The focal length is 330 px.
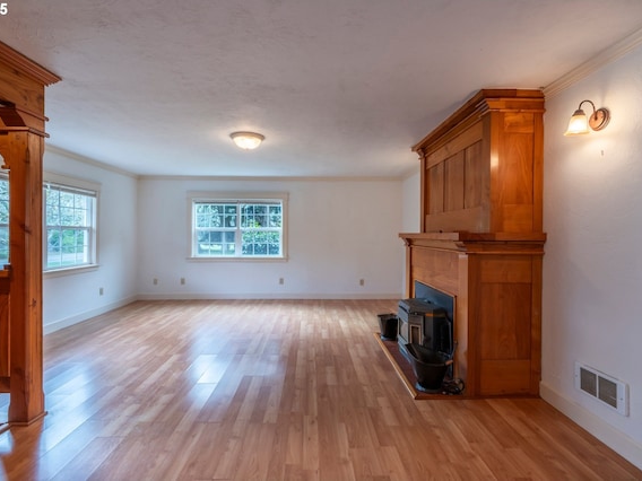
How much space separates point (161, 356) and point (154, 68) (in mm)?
2713

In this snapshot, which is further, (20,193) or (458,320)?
(458,320)

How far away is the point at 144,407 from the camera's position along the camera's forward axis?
7.93 ft

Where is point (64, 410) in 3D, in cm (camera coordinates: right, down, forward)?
(-182, 121, 236)

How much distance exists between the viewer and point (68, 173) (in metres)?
4.53

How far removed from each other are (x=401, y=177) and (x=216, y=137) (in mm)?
3763

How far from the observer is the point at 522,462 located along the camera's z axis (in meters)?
1.87

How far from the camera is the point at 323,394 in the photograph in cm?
264

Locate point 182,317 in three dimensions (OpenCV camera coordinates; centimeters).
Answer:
(-210, 117, 505)

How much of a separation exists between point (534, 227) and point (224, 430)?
265 cm

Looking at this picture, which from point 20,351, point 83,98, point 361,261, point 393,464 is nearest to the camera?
point 393,464

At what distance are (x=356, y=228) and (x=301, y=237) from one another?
108 cm

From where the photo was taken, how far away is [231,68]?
2168 mm

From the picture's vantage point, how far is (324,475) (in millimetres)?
1741

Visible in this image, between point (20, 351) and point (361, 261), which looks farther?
point (361, 261)

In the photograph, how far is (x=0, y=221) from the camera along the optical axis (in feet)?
11.5

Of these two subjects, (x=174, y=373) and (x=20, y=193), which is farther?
(x=174, y=373)

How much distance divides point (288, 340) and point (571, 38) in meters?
3.62

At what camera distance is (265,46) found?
191cm

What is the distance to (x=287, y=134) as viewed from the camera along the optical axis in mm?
3620

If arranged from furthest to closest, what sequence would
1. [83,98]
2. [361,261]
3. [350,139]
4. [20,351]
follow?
[361,261] → [350,139] → [83,98] → [20,351]

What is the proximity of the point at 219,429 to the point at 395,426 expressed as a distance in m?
1.15

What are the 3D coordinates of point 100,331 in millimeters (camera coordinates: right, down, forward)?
(-2870, 1182, 4314)
